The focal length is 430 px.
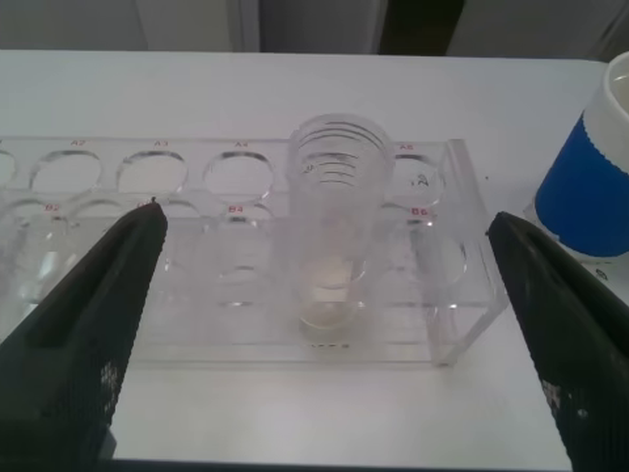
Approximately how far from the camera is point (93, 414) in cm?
7.7

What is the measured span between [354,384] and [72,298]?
0.146 meters

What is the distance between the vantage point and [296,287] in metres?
0.172

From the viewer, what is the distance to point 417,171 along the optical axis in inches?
7.57

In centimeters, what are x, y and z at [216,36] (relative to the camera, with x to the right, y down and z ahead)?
(-18.8, -38.4, 80.9)

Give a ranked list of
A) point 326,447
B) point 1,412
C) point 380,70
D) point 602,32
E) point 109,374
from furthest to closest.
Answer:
point 602,32 > point 380,70 > point 326,447 > point 109,374 > point 1,412

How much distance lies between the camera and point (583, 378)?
8.5cm

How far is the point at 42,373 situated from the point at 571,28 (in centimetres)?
147.9

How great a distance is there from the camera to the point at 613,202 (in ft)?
0.662

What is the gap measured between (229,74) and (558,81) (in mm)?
252

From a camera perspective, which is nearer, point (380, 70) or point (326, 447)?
point (326, 447)

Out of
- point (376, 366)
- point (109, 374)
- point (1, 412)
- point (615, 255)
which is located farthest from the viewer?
point (615, 255)

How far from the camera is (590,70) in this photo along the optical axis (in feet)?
1.146

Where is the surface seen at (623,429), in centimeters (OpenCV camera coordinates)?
(5.3, 3.3, 7.5)

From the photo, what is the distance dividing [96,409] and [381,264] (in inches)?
4.90

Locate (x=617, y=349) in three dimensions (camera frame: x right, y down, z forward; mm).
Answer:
(58, 22, 84)

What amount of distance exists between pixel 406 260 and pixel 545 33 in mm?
1338

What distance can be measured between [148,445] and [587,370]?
0.549ft

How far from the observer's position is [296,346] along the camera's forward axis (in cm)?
20.3

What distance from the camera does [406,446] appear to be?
18.6 centimetres

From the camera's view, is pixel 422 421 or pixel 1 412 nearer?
pixel 1 412

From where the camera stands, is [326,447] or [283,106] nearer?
[326,447]

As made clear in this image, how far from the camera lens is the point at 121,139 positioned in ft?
0.595
